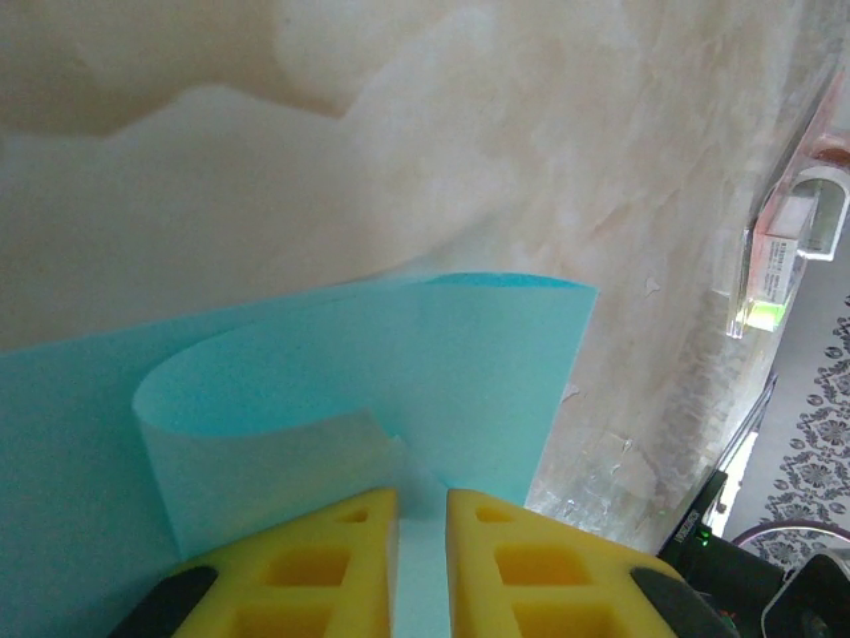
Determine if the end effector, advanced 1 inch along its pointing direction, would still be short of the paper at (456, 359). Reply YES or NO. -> NO.
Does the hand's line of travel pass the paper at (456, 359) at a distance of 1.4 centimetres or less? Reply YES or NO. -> NO.
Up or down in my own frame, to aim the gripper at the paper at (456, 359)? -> Up.
